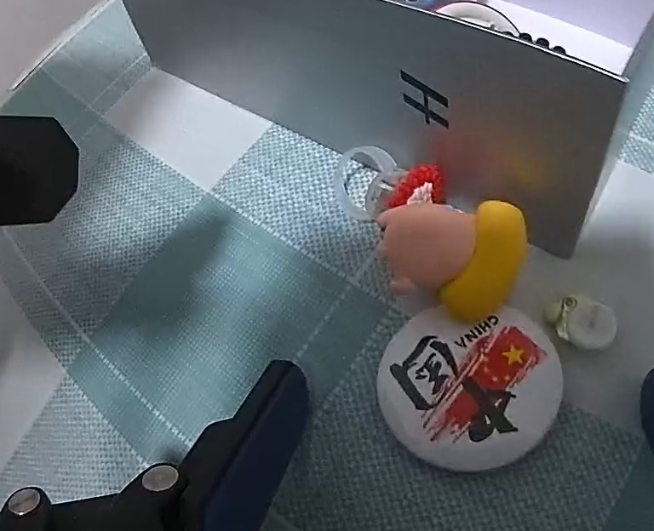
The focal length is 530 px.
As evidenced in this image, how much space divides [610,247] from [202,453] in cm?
11.0

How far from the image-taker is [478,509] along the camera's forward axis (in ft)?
0.34

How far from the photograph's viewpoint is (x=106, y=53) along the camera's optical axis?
215 millimetres

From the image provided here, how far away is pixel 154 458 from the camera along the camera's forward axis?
0.13 metres

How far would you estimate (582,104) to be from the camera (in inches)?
3.24

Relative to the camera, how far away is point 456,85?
0.10 metres

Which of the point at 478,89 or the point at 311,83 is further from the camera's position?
the point at 311,83

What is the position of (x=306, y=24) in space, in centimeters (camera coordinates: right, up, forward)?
(-0.7, 5.6, 11.5)

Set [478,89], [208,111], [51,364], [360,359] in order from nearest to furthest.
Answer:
[478,89], [360,359], [51,364], [208,111]

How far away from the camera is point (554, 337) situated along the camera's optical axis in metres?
0.12

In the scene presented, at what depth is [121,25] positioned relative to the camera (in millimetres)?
224

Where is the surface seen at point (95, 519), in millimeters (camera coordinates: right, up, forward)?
(-39, -39, 71)

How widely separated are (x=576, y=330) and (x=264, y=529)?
0.09 metres

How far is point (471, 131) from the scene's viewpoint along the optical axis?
4.28 inches

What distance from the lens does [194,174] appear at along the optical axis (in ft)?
0.55

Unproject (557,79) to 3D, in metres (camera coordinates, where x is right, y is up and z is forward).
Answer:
(0.039, 0.033, 0.081)

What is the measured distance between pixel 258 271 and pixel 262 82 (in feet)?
0.18

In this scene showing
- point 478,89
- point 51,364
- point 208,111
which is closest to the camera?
point 478,89

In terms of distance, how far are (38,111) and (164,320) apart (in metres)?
0.14

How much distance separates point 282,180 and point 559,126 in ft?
0.29

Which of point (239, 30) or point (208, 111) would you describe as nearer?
point (239, 30)

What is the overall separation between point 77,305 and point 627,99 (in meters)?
0.16

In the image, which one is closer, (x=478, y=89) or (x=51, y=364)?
(x=478, y=89)
